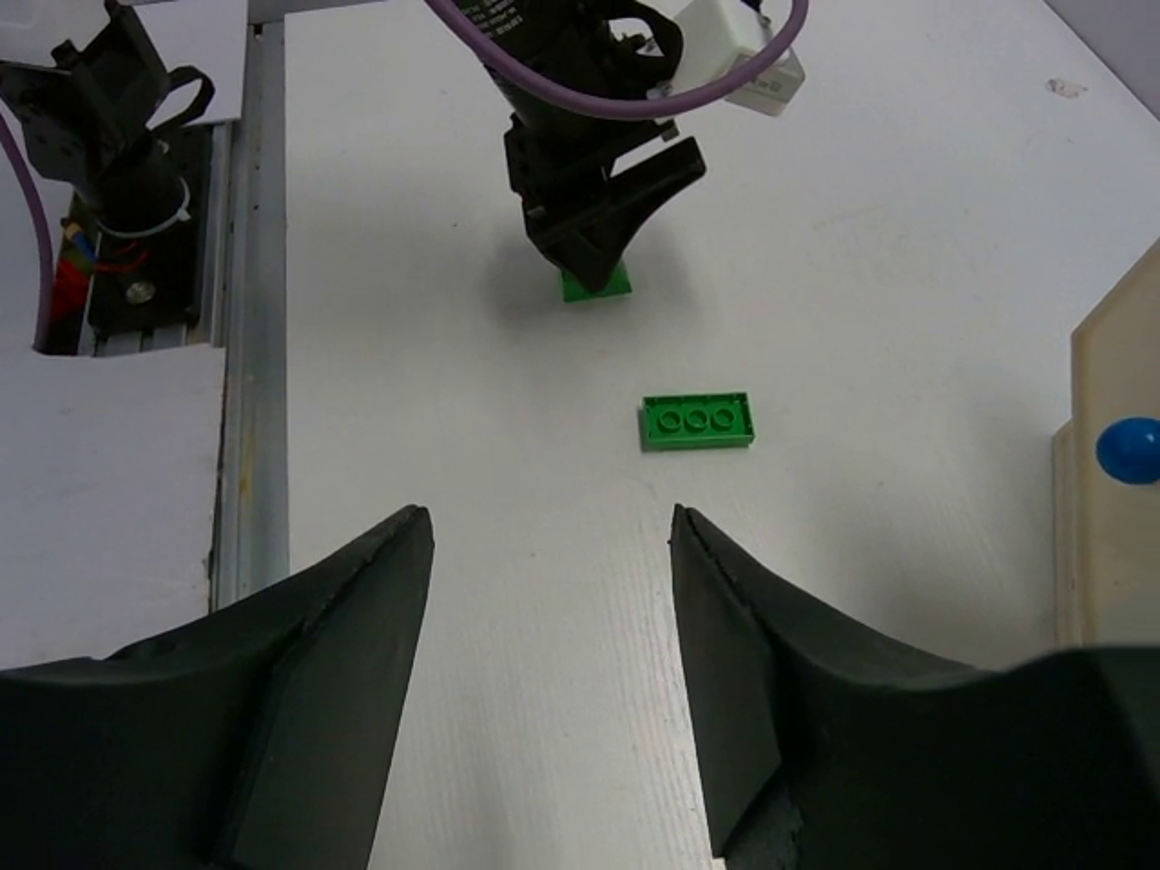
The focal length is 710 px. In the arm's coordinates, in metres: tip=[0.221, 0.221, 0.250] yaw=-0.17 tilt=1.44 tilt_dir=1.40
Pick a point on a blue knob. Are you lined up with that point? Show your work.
Blue knob: pixel (1130, 443)
Going straight down, the gripper lands at: (560, 729)
Error right in the image ≈ 0.158 m
Error up in the image ≈ 0.040 m
Image right, in the arm's axes = (cos(yaw), sin(yaw)) = (cos(-0.17), sin(-0.17)) = (0.986, -0.169)
Image up, in the arm's axes = (-sin(yaw), cos(yaw)) = (0.169, 0.986)
Move = error right × image right + error up × image up = 0.158 × (0.986, -0.169) + 0.040 × (0.169, 0.986) = (0.163, 0.013) m
Target = tip + move = (0.221, 0.221) + (0.163, 0.013) = (0.384, 0.234) m
Length of the move = √(0.163² + 0.013²) = 0.164 m
Lined up (within 0.02 m)? 0.164 ≥ 0.02, so no
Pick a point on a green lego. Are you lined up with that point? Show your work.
Green lego: pixel (678, 421)
Going straight down, the gripper lands at: (560, 729)
Error right in the image ≈ 0.066 m
Error up in the image ≈ 0.173 m
Image right, in the arm's axes = (cos(yaw), sin(yaw)) = (cos(-0.17), sin(-0.17)) = (0.986, -0.169)
Image up, in the arm's axes = (-sin(yaw), cos(yaw)) = (0.169, 0.986)
Move = error right × image right + error up × image up = 0.066 × (0.986, -0.169) + 0.173 × (0.169, 0.986) = (0.094, 0.159) m
Target = tip + move = (0.221, 0.221) + (0.094, 0.159) = (0.315, 0.380) m
Length of the move = √(0.094² + 0.159²) = 0.185 m
Lined up (within 0.02 m)? 0.185 ≥ 0.02, so no
